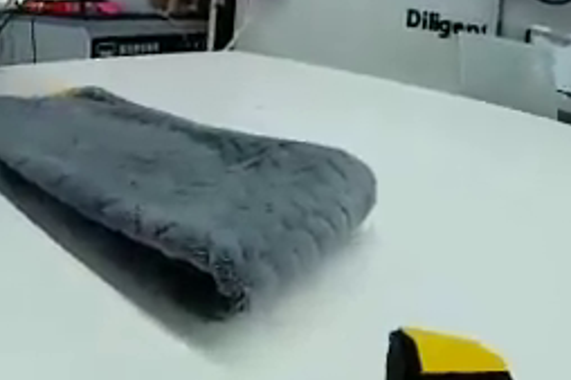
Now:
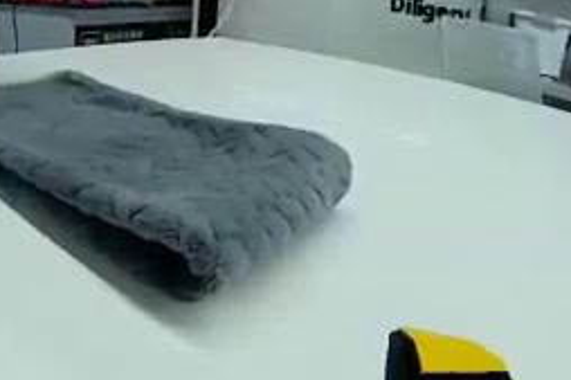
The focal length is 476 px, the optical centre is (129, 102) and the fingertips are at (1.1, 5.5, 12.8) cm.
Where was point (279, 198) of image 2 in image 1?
[307, 217]
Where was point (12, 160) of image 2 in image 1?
[33, 173]
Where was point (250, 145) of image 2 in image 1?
[275, 161]
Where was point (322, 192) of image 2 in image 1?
[349, 210]
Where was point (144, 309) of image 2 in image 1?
[163, 325]
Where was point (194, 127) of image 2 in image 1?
[217, 142]
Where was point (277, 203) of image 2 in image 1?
[305, 222]
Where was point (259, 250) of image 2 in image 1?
[287, 269]
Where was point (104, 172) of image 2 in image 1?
[129, 187]
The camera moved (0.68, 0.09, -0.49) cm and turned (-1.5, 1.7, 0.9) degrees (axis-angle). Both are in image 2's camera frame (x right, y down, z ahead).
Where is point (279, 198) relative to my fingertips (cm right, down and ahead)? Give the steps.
In image 1: (307, 217)
Lens distortion: too large to triangulate
Estimated depth ~ 24.8 cm
Right of the camera ~ 8.3 cm
Down from the camera ~ 5.2 cm
From the fingertips = (right, down, depth) - fingertips = (8.3, 5.2, 24.8) - (1.1, 5.5, 12.8) = (7.2, -0.3, 12.0) cm
Would the fingertips close on that exact spot? no
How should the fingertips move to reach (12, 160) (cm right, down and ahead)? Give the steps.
In image 1: (33, 173)
Lens distortion: small
Corrected for the turn = (33, 173) rotated by (1.5, -1.7, -0.9) degrees = (20, 162)
Parallax in x = 20 - 12 = 8 px, too small to triangulate
Estimated depth ~ 32.9 cm
Right of the camera ~ -8.3 cm
Down from the camera ~ 4.1 cm
From the fingertips = (right, down, depth) - fingertips = (-8.3, 4.1, 32.9) - (1.1, 5.5, 12.8) = (-9.4, -1.4, 20.1) cm
Would the fingertips close on that exact spot? no
